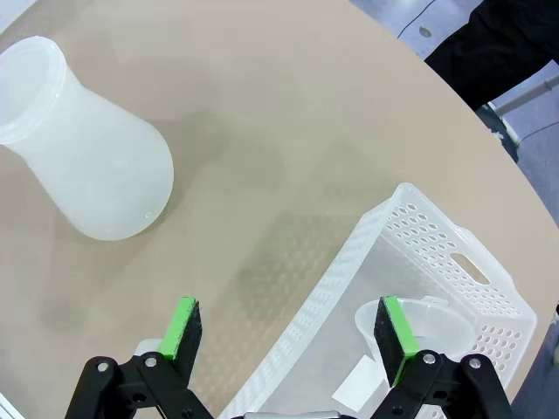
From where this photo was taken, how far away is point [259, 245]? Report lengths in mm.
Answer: 263 millimetres
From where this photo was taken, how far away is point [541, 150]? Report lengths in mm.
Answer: 1543 millimetres
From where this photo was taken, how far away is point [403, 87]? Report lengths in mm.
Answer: 314 millimetres
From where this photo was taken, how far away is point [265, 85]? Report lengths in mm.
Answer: 284 millimetres
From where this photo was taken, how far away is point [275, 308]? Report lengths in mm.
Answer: 258 millimetres
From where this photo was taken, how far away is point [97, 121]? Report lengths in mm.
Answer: 135 millimetres
